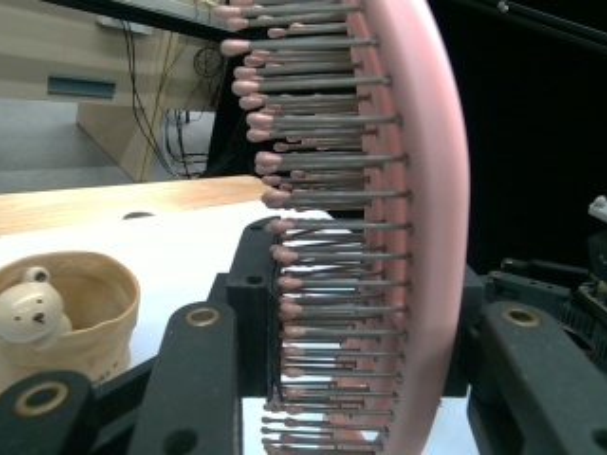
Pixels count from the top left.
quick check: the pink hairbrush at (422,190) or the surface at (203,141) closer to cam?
The pink hairbrush at (422,190).

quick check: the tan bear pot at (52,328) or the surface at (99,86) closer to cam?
The tan bear pot at (52,328).

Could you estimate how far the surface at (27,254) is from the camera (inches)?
13.1 in.

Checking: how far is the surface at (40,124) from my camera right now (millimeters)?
1795 mm.

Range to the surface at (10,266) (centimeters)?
21.5 cm.

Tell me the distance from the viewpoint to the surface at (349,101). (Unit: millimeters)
82 mm.

